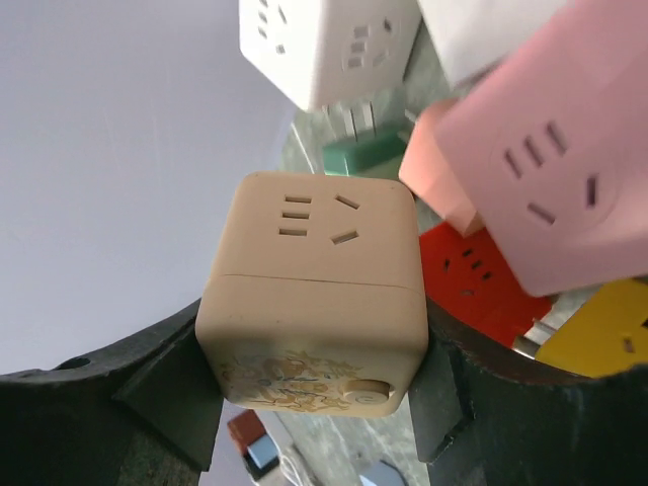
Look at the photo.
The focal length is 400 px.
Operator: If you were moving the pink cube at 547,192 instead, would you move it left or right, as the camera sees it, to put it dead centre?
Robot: left
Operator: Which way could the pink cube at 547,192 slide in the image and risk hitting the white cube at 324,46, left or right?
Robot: left
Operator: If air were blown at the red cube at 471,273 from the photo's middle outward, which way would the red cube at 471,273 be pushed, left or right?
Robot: right
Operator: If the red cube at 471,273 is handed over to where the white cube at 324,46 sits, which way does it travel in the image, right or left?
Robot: left
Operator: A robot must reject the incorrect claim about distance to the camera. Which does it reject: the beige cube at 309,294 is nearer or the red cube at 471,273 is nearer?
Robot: the red cube is nearer
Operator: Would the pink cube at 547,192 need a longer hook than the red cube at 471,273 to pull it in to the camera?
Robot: no
